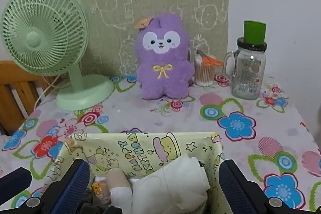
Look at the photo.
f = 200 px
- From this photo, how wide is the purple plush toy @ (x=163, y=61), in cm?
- Approximately 12.4 centimetres.
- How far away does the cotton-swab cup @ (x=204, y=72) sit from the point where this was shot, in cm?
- Approximately 48.5 centimetres.
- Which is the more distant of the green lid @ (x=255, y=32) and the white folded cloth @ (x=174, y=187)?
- The green lid.
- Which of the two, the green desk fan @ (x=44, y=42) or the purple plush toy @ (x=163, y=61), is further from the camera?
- The purple plush toy.
